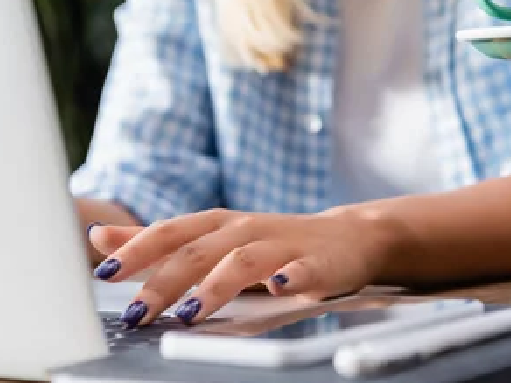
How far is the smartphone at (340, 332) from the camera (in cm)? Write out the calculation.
Edge pixels: (160, 354), (484, 311)
Real size across the line of sight ~ 14.9 cm
Apparent size = sqrt((484 - 160)**2 + (354 - 311)**2) = 327 px
Focal length ~ 2060 px
Depth = focal length * real size / apparent size = 2060 * 14.9 / 327 = 93.9 cm
